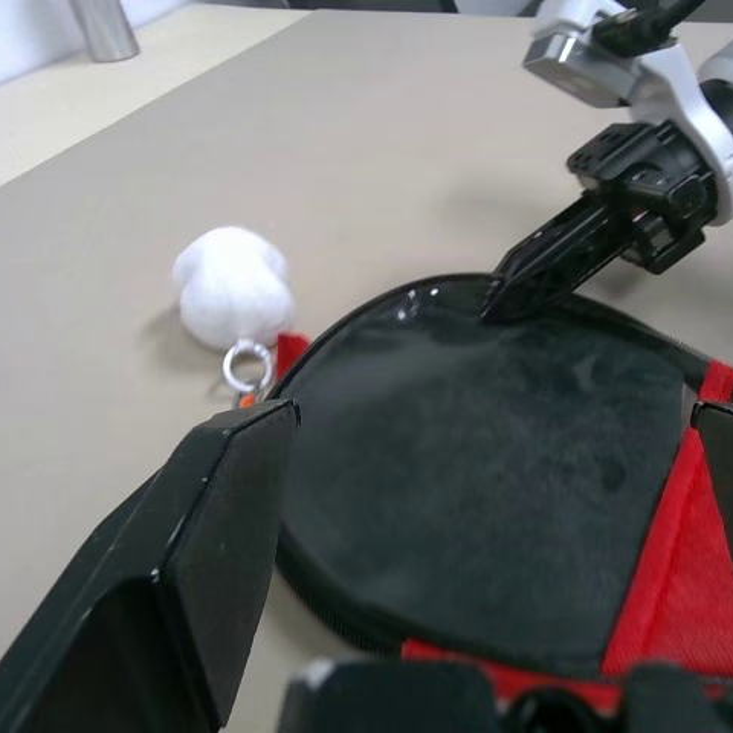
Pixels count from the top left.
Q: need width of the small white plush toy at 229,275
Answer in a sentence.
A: It measures about 5 cm.
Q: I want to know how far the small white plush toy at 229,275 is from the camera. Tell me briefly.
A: Roughly 27 cm.
